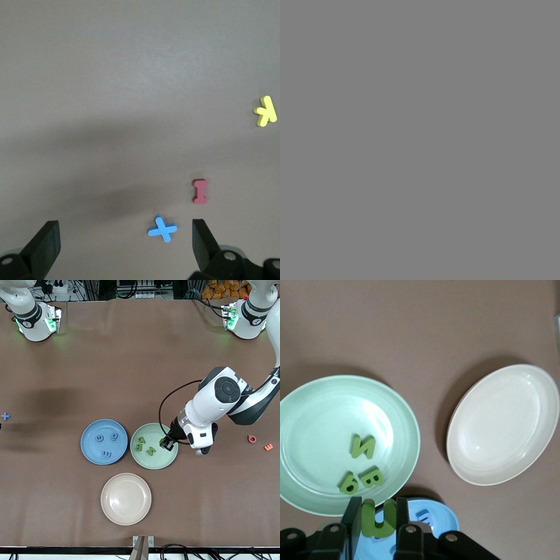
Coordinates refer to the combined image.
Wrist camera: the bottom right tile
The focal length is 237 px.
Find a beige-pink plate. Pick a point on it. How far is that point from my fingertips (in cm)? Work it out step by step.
Where the fingertips would meet: at (378, 518), depth ≈ 16.4 cm
Beige-pink plate: at (504, 424), depth ≈ 38.2 cm
Ahead = object depth - fingertip depth = 38.2 - 16.4 = 21.8 cm
Right of the fingertips ≈ 19.1 cm
Down from the fingertips ≈ -7.0 cm
Straight-line distance = sqrt(ahead^2 + right^2 + down^2) = sqrt(21.8^2 + 19.1^2 + (-7.0)^2) = 29.8 cm
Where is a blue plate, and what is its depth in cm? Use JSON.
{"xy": [443, 515], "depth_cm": 40.9}
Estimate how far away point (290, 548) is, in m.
0.103
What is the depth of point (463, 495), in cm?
42.5
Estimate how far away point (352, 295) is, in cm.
25.7
